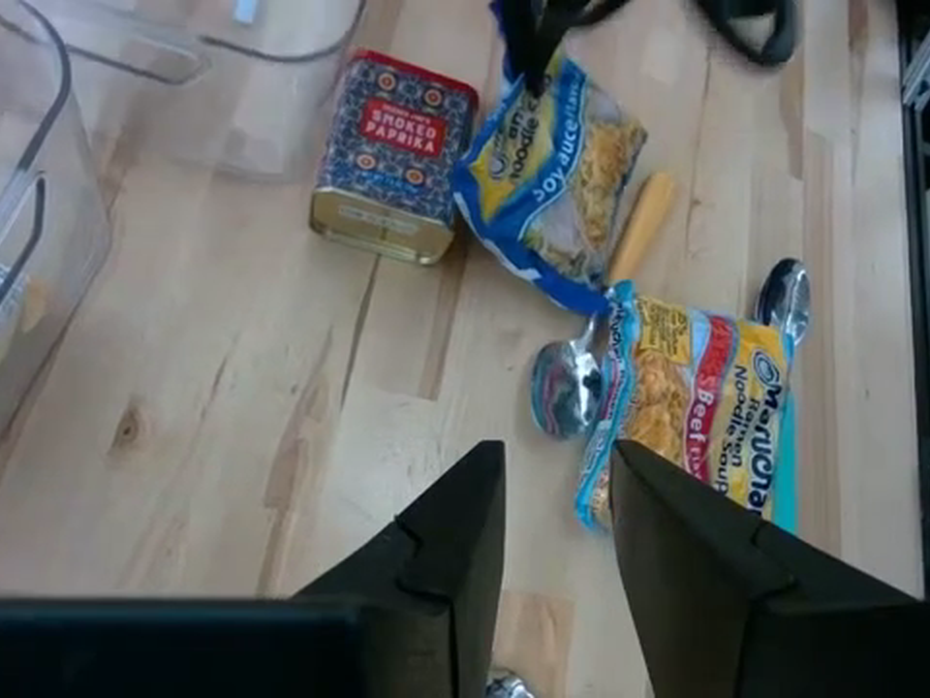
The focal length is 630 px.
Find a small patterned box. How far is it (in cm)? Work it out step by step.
Pixel: (403, 123)
Opposite edges: (373, 248), (421, 69)
Span in the image = sqrt((421 - 373)^2 + (248 - 69)^2) = 185 px
True span ≈ 8.9 cm
Distance = focal length * true span / span in the image = 630 * 8.9 / 185 = 30.3 cm
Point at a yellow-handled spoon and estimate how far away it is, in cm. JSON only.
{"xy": [566, 379], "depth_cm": 31.2}
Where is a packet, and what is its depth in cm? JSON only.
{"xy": [696, 365], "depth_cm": 31.5}
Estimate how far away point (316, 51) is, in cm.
33.6
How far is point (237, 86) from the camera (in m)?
0.32
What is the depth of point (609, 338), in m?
0.32
